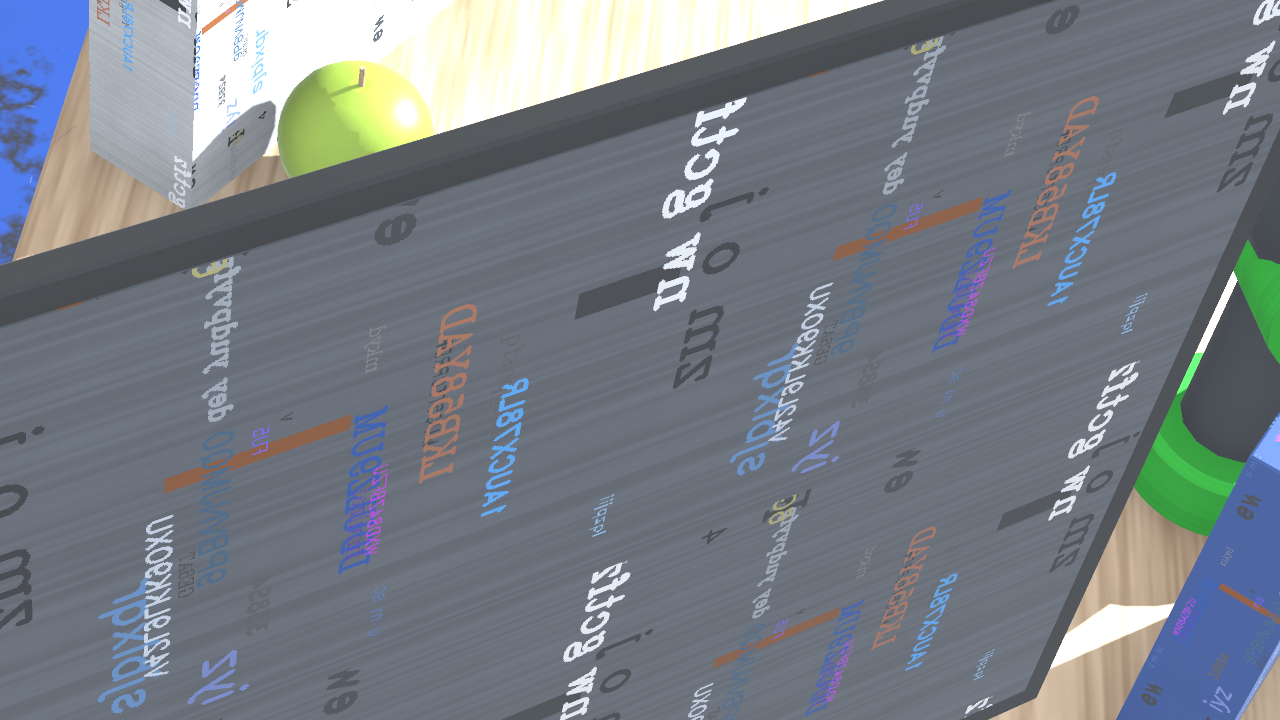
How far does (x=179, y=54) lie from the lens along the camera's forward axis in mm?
1098

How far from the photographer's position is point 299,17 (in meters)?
1.152

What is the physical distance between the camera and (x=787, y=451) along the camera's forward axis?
719 mm

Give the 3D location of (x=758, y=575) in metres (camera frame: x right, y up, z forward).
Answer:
(0.034, -0.061, 0.763)

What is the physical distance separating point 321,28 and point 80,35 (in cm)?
108.6

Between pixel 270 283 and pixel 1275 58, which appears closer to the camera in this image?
pixel 270 283

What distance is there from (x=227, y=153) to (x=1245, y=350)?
1.432ft

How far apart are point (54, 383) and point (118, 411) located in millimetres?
21

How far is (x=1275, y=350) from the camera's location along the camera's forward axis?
1038 millimetres

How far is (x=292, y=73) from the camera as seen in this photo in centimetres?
117.3

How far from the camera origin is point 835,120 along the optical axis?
24.24 inches

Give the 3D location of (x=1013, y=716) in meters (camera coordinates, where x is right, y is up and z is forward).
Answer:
(0.146, -0.139, 1.053)

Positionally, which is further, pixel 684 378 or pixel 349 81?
pixel 349 81

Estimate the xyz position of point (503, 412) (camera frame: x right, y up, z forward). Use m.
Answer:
(-0.032, -0.012, 0.632)

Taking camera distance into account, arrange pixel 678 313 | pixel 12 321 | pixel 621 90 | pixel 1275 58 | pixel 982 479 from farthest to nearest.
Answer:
pixel 982 479
pixel 1275 58
pixel 678 313
pixel 621 90
pixel 12 321

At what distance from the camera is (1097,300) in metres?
0.750

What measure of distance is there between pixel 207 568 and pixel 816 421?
0.590ft

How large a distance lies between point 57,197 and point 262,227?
0.646 meters

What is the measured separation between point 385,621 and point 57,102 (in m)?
1.556

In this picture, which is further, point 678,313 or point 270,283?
point 678,313

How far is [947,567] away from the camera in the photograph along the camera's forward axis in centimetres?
82.7

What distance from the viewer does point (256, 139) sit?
1177 millimetres

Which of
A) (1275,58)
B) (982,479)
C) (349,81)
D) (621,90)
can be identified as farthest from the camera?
(349,81)
